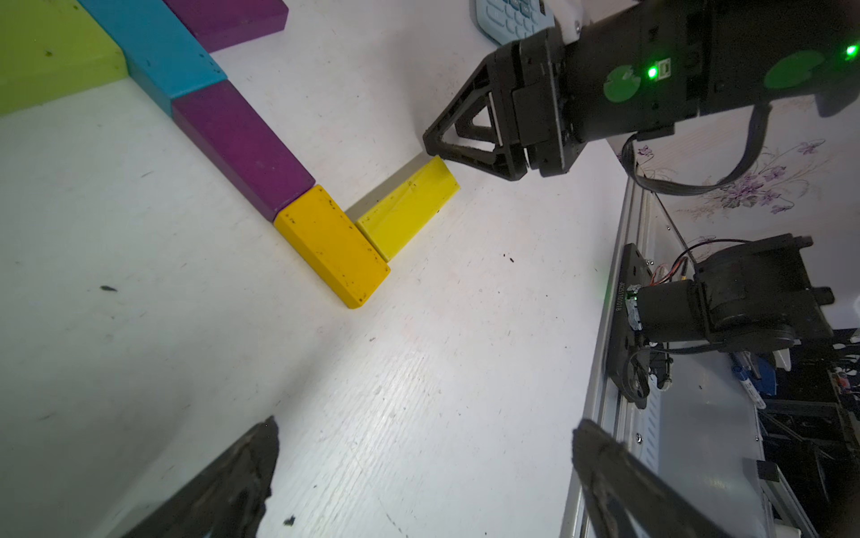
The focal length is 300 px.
- left or right from the gripper to the light blue block located at (x=171, y=66): Left.
- wrist-cam fingertip alignment to the yellow block located at (x=318, y=228): 0.055 metres left / 0.034 metres up.
- the light blue block located at (x=171, y=66) along-axis distance ahead of gripper: 0.094 metres.
- approach-axis distance from the jaw tips to the yellow block located at (x=318, y=228): 0.085 metres.
